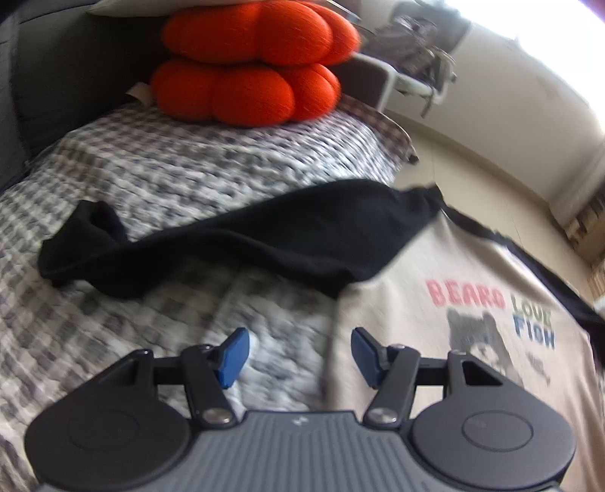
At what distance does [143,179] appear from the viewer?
0.288m

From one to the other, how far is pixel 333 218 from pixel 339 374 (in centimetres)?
15.2

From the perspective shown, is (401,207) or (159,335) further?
(401,207)

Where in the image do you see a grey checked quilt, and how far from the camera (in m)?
(189, 167), 0.323 m

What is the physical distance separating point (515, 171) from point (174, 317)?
2520 millimetres

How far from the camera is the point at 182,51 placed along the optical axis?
0.341 metres

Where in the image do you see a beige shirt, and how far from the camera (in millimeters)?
(435, 341), 203 millimeters

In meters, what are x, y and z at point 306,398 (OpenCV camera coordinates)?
(0.004, 0.081, 0.160)

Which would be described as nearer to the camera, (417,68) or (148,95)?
(148,95)

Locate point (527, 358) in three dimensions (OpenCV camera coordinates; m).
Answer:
(0.234, 0.094, 0.207)

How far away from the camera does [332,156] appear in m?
0.416

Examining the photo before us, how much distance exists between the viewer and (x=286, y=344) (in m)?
0.184

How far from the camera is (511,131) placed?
1.533 metres

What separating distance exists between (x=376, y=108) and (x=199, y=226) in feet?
1.961

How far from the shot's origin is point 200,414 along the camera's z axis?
6.1cm

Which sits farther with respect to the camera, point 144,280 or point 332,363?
point 144,280

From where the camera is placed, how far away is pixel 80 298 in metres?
0.186

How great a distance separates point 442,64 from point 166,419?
167.3cm

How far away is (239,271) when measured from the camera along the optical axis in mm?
230
